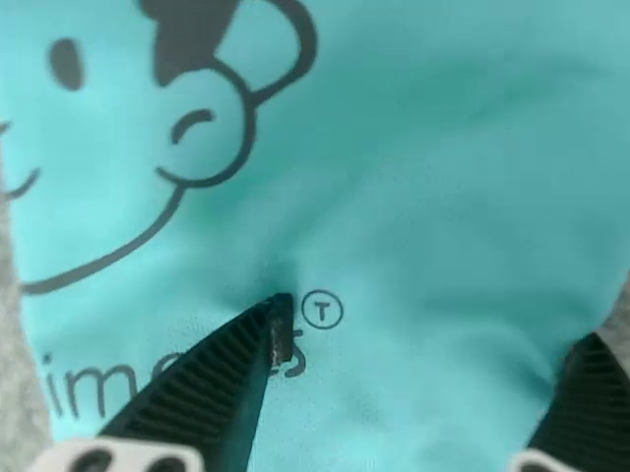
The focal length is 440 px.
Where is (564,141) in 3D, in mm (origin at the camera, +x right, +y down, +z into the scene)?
(56, -22, 105)

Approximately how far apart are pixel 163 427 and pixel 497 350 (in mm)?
84

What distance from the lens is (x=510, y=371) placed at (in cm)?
12.0

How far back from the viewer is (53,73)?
0.376 ft

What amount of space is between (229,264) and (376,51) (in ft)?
0.222

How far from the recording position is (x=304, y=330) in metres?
0.126

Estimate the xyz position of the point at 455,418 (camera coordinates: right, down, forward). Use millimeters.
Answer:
(37, 51, 126)

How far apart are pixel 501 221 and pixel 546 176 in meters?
0.015

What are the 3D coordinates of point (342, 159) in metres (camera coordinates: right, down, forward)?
(0.004, -0.020, 0.114)

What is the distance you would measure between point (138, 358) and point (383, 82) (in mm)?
106

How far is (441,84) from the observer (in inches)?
4.14

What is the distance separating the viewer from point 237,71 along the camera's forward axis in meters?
0.110

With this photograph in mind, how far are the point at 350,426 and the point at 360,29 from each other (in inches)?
4.27

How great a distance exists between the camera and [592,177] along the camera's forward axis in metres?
0.106

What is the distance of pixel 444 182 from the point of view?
111 mm

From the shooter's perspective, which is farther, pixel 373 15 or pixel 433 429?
pixel 433 429

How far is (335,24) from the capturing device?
0.103 meters

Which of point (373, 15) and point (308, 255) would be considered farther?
point (308, 255)

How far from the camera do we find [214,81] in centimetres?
11.1

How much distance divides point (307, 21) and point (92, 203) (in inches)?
3.00
